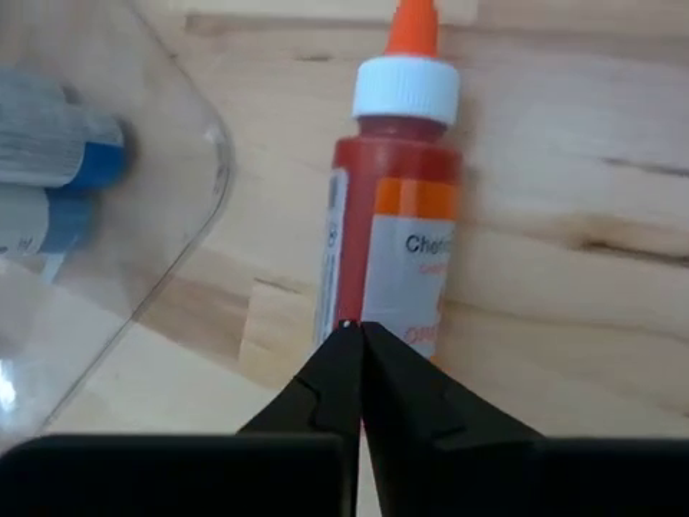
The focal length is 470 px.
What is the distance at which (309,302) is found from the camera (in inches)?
6.53

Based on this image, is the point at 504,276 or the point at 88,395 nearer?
the point at 504,276

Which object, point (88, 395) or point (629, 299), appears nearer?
point (629, 299)

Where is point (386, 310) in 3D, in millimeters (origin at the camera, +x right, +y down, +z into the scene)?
(10, 13, 118)

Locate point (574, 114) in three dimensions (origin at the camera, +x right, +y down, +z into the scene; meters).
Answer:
(0.060, -0.038, 0.127)

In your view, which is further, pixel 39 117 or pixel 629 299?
pixel 39 117

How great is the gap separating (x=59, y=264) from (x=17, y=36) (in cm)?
12.1

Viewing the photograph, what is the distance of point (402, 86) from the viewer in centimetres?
11.6

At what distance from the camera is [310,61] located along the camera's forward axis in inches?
6.29

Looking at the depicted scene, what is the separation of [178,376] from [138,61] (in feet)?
0.446

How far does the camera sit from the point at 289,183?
16.7 cm

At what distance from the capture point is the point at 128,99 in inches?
7.84

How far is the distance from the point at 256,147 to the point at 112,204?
0.272 feet

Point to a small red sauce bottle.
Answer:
(388,237)

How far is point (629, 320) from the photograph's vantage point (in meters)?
0.124

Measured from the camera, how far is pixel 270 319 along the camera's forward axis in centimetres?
17.4

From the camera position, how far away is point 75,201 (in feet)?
0.636

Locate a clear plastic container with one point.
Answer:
(73,273)

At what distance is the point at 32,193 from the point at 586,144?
0.192 meters
